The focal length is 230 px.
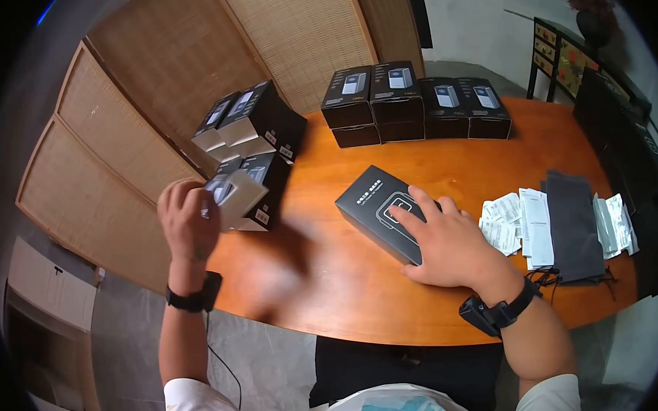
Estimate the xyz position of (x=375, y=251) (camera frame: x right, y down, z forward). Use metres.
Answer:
(0.081, 0.079, 0.390)

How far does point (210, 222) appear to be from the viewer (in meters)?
0.299

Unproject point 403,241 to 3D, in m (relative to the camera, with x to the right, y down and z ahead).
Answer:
(0.105, 0.050, 0.312)

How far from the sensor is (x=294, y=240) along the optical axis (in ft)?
1.505

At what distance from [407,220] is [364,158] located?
0.231 m

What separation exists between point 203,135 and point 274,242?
0.365 metres

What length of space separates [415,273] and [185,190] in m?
0.334

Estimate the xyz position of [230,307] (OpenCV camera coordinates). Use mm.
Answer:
(-210, 212, 422)

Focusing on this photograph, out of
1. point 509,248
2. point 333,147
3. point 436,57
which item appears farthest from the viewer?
point 436,57

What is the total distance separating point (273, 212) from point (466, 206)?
0.399 metres

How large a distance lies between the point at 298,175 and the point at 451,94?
41.8 centimetres

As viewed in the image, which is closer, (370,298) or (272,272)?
(370,298)

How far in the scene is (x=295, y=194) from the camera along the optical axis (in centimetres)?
51.6

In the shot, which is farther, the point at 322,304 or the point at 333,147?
the point at 333,147

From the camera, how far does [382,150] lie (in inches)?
19.68

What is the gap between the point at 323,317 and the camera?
36.1 centimetres

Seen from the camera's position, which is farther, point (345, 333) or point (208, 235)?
point (345, 333)

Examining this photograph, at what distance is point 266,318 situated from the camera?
39.2 centimetres

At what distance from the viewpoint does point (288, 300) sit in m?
0.397

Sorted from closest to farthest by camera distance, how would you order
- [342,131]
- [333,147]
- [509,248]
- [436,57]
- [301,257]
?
[509,248]
[301,257]
[342,131]
[333,147]
[436,57]

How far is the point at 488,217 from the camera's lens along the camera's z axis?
33.1 cm

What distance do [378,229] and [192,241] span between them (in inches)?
10.67

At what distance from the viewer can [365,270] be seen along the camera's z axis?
379 mm
